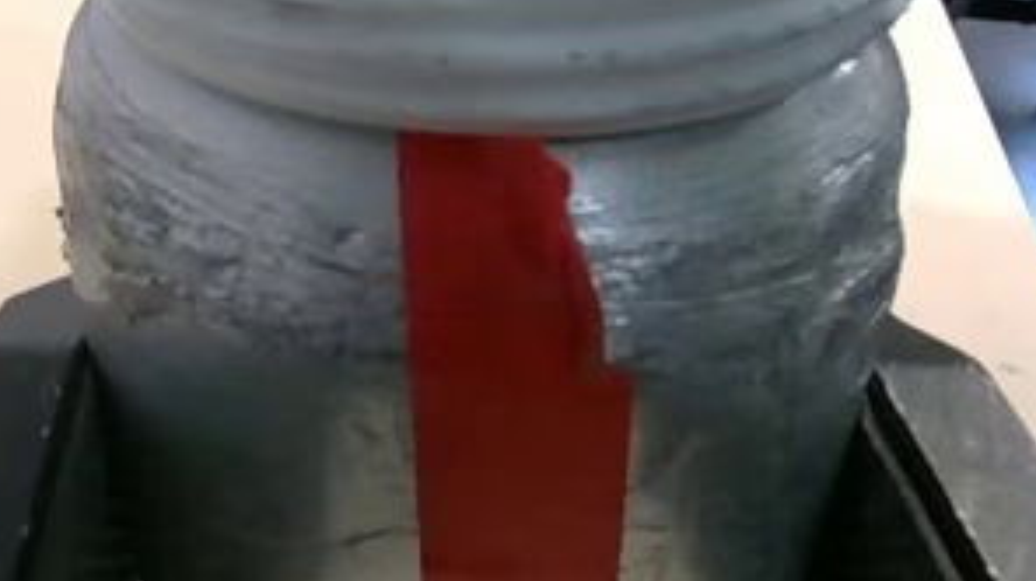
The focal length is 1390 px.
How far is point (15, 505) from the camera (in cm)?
6.7
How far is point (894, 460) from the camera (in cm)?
7.0
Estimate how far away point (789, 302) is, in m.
0.06
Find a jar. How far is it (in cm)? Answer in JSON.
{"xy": [481, 103], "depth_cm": 5.7}
